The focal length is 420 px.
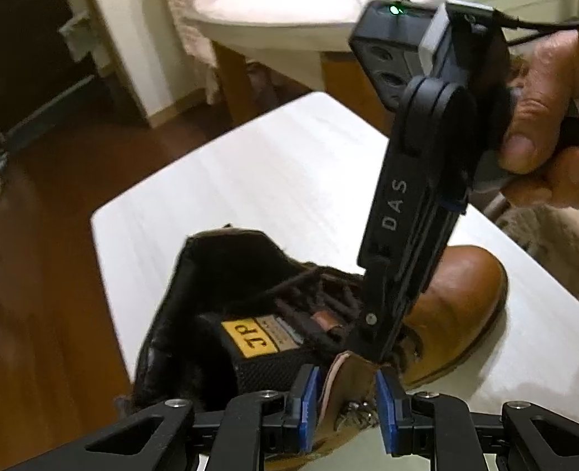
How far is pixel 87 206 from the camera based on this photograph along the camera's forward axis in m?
1.763

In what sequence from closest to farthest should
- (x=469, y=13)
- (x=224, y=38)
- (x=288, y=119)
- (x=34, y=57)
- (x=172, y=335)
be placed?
1. (x=469, y=13)
2. (x=172, y=335)
3. (x=288, y=119)
4. (x=224, y=38)
5. (x=34, y=57)

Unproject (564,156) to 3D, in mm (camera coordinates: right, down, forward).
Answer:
(131, -42, 166)

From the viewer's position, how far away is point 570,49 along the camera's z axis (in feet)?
0.495

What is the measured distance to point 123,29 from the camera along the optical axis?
66.49 inches

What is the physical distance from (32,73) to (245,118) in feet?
8.097

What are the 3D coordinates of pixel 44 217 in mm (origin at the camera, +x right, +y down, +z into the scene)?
(-1239, -118, 1825)

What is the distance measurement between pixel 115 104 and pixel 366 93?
2.264m

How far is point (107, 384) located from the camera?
1.129 meters

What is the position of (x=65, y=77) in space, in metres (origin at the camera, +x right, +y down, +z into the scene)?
(-1.810, -1.275, 2.790)

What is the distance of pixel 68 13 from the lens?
8.214 ft

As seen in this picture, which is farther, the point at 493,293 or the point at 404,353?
the point at 493,293

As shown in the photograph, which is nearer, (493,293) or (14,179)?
(493,293)

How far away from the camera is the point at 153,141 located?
197.4 cm

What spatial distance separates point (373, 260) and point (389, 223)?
0.75 inches

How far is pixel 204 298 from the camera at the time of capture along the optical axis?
0.742 ft

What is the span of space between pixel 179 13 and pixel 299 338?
1732 mm

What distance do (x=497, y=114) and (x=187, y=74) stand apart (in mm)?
2064

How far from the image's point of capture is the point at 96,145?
7.063 feet

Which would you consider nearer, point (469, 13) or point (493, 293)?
point (469, 13)

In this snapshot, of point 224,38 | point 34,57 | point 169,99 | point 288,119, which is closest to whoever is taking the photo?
point 288,119

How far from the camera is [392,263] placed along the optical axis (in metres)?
0.179

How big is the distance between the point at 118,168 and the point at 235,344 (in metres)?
1.927
